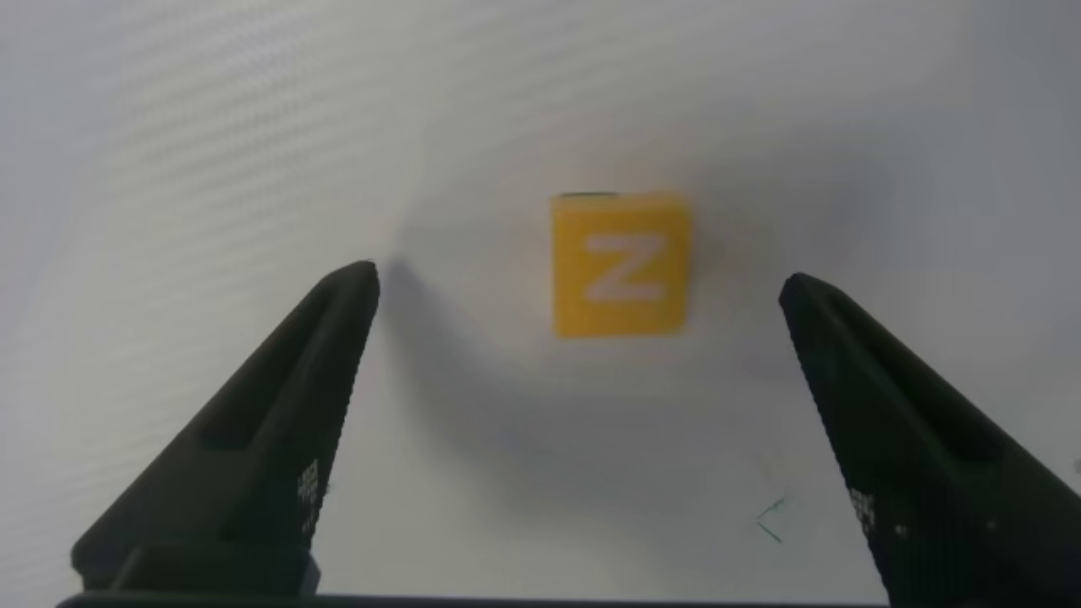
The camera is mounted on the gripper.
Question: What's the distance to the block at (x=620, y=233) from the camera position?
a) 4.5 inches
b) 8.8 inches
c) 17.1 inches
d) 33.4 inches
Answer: a

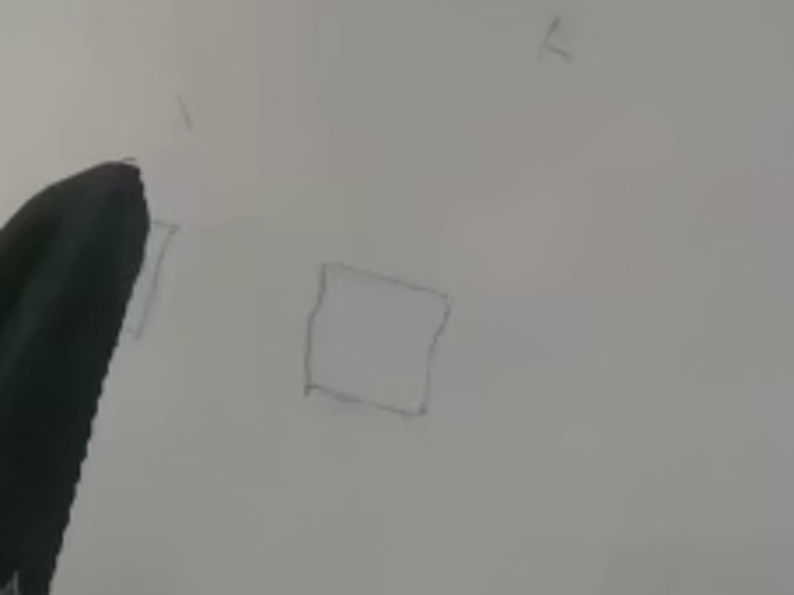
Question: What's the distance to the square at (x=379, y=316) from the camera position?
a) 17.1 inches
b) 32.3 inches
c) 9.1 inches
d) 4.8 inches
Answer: a

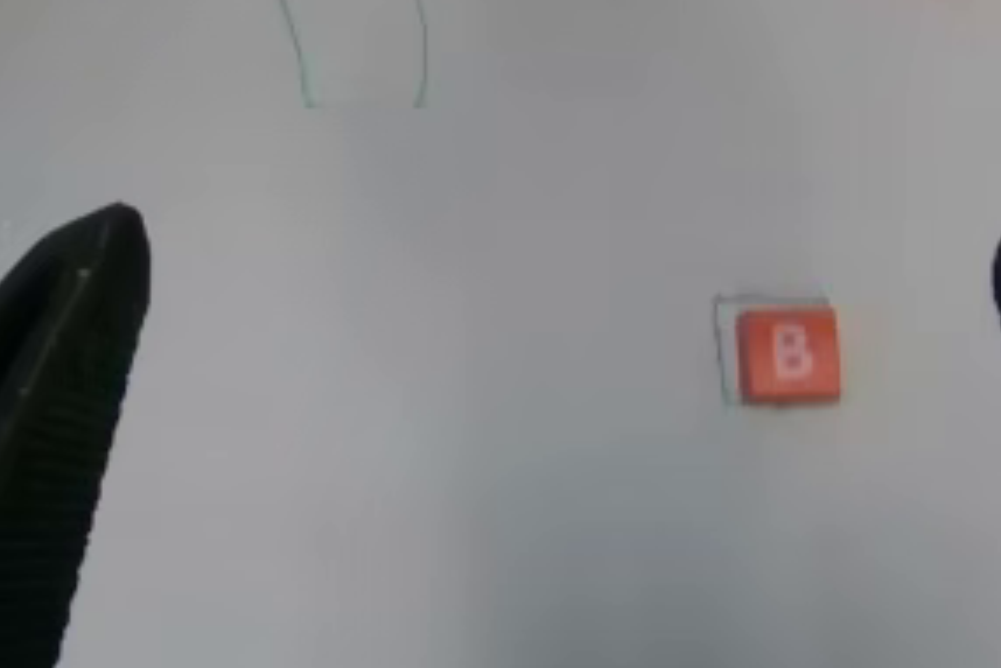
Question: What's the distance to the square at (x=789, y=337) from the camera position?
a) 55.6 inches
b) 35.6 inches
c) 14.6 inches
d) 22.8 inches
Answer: c

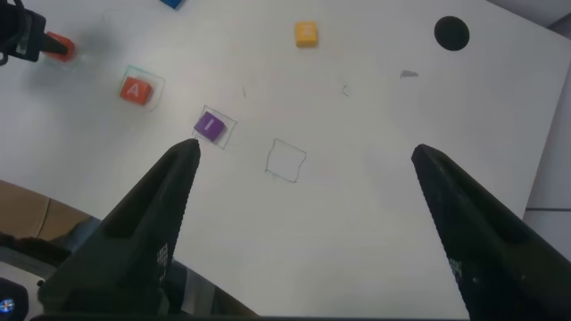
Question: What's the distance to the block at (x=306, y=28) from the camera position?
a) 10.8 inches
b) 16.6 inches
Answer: b

